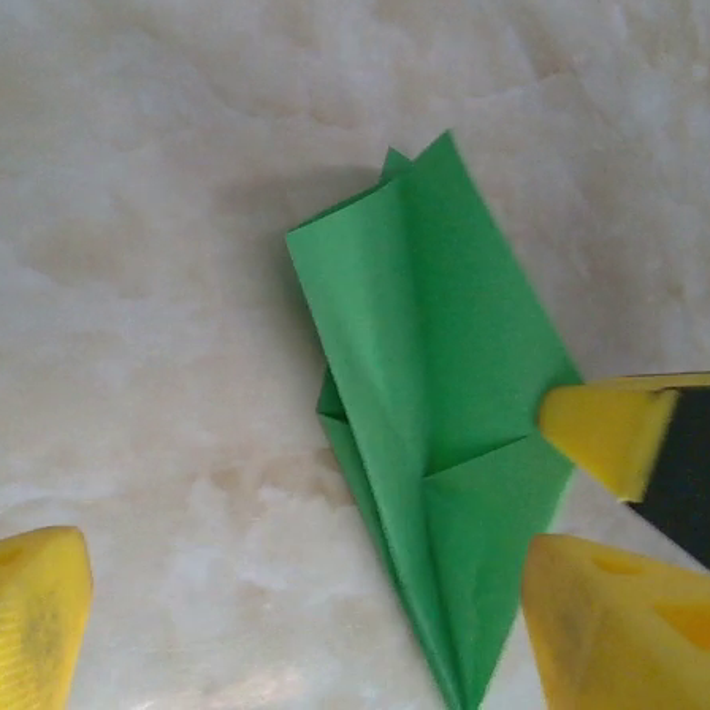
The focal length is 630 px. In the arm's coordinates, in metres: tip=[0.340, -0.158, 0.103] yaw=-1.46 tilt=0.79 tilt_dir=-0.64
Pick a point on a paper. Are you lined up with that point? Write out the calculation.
Paper: at (444, 349)
Spot straight below the gripper: (118, 485)
Error right in the picture ≈ 0.098 m
Error up in the picture ≈ 0.039 m
Picture right, in the arm's axes = (cos(yaw), sin(yaw)) = (cos(-1.46), sin(-1.46)) = (0.111, -0.994)
Picture up, in the arm's axes = (-sin(yaw), cos(yaw)) = (0.994, 0.111)
Move = error right · picture right + error up · picture up = 0.098 · (0.111, -0.994) + 0.039 · (0.994, 0.111) = (0.050, -0.093) m
Goal = tip + move = (0.340, -0.158) + (0.050, -0.093) = (0.390, -0.251) m
Length of the move = √(0.050² + (-0.093)²) = 0.106 m
Lined up (within 0.02 m)? 0.106 ≥ 0.02, so no
